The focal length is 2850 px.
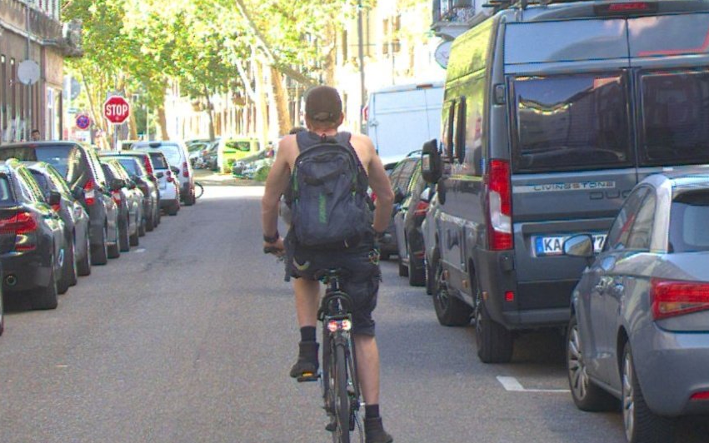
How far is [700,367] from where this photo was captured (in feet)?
44.9

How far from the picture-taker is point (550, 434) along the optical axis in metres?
15.5

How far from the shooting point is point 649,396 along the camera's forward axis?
1445cm

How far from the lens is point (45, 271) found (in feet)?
88.4

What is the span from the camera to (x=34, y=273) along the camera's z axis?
2714 centimetres

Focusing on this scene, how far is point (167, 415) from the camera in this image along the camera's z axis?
52.6 feet

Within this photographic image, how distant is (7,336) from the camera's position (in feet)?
77.0

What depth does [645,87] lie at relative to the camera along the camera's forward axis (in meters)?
19.0

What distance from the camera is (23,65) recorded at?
68241 millimetres
